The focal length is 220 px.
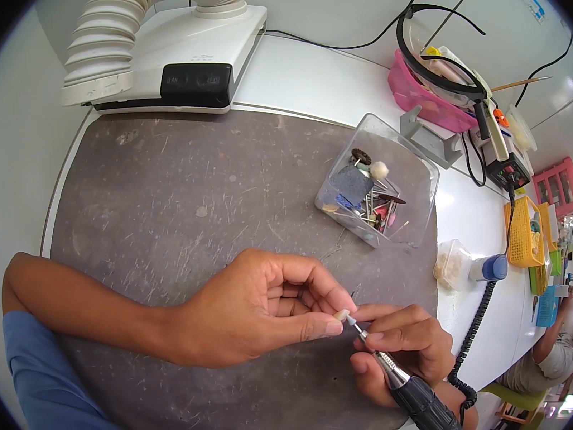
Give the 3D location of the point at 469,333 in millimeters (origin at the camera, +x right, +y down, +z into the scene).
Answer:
(271, 173, 203)

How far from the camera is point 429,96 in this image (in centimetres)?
22.7

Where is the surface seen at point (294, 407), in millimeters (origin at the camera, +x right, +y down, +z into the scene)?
(7, 192, 157)

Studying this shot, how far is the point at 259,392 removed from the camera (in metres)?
0.158

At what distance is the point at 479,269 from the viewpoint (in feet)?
0.671

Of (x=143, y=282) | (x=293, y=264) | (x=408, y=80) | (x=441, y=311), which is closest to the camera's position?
(x=293, y=264)

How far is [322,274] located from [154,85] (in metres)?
0.236

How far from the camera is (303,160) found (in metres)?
0.224

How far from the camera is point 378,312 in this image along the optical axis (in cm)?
14.2

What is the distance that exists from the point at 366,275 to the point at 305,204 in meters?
0.094

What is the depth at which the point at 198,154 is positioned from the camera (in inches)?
8.16

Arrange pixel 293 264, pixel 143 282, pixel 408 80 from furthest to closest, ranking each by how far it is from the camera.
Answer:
1. pixel 408 80
2. pixel 143 282
3. pixel 293 264

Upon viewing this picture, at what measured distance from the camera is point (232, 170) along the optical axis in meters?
0.209

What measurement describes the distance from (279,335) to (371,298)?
121 millimetres

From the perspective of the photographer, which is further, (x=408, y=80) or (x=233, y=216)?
(x=408, y=80)

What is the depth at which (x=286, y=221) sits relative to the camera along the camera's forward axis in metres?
0.205

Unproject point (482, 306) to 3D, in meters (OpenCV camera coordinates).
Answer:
(0.303, 0.137, 0.215)

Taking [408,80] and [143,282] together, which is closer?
[143,282]

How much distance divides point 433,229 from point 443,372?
179mm

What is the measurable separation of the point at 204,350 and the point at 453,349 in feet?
1.054

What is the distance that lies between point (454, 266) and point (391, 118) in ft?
0.737

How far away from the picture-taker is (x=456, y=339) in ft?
0.673
